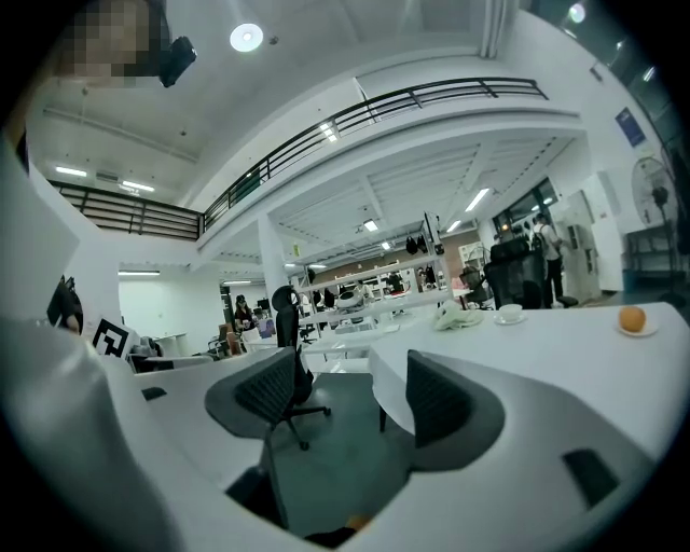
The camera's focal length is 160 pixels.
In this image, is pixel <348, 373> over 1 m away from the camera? yes
